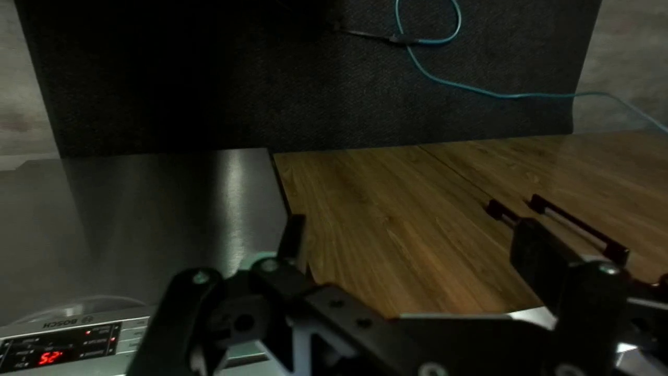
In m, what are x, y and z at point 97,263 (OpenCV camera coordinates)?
(-0.363, 0.114, 0.584)

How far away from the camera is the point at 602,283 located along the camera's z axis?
108 mm

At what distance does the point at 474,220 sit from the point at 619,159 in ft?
2.31

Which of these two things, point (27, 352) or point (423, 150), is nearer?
point (27, 352)

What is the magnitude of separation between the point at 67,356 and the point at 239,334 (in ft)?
1.39

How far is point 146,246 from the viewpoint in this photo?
633 mm

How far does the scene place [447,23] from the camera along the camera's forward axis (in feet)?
3.82

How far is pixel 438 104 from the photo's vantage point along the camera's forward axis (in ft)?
4.10

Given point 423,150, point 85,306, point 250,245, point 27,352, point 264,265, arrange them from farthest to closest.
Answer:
point 423,150 > point 250,245 > point 85,306 > point 27,352 > point 264,265

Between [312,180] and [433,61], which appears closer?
[312,180]

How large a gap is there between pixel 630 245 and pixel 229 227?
73.6 centimetres

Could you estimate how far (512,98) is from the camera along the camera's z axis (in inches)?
52.18

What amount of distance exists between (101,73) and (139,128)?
155 mm

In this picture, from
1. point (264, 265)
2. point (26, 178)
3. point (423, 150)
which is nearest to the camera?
point (264, 265)

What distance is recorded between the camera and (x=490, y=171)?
102.6 centimetres

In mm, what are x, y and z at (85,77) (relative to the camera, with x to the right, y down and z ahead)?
(-615, -276, 941)

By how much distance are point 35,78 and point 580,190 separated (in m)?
1.38

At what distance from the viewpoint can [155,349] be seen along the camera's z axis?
0.08m

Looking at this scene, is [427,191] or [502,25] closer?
[427,191]

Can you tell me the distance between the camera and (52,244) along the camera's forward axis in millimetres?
630

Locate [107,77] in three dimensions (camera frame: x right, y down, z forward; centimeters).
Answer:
(-56.8, -27.9, 95.2)

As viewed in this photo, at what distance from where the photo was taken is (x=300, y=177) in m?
0.95

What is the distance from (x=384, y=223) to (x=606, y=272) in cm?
63.7
